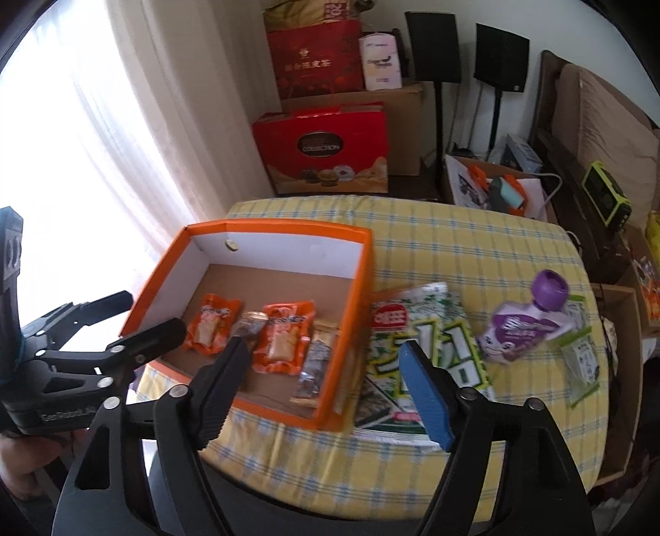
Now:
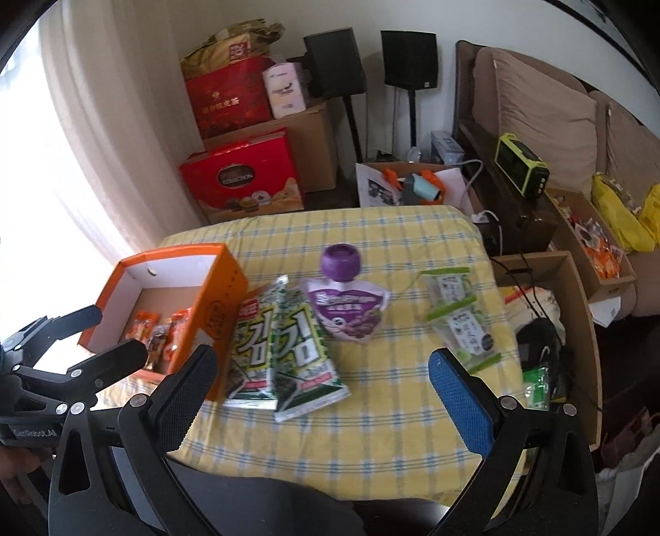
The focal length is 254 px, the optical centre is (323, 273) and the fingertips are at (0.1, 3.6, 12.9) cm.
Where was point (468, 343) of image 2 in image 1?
[586, 372]
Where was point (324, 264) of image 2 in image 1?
[542, 292]
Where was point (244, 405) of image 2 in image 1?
[390, 439]
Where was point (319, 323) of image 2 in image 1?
[478, 343]
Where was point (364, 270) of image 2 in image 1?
[500, 283]
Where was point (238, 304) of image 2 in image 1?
[370, 306]
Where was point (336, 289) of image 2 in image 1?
[532, 316]
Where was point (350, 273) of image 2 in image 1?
[560, 304]
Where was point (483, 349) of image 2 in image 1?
[594, 378]
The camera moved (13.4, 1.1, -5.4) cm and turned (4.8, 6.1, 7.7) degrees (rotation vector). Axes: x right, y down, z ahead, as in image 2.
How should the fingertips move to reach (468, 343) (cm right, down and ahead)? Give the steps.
Match in image 1: (586, 372)
Lens distortion: too large to triangulate
Estimated depth ≈ 21.7 cm
Right of the camera ≈ 14.5 cm
Down from the camera ≈ 7.0 cm
Offset = (right, down, depth) - fingertips = (14.5, 7.0, 21.7) - (0.1, 3.6, 12.9) = (14.4, 3.4, 8.8) cm
If I closed now, would that point be between the fingertips? no
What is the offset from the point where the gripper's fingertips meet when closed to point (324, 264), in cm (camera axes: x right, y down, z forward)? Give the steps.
Match in image 1: (542, 292)
Lens distortion: too large to triangulate
Estimated depth ≈ 19.2 cm
Right of the camera = (x - centre x) · depth / focal length = (324 - 323) · 19.2 / 254 = 0.1 cm
Down from the camera = (y - centre y) · depth / focal length = (264 - 273) · 19.2 / 254 = -0.7 cm
Offset = (right, down, depth) - fingertips = (0.1, -0.7, 19.2) - (0.1, 3.6, 12.9) = (0.0, -4.3, 6.3) cm
If I closed now, would that point be between the fingertips? no
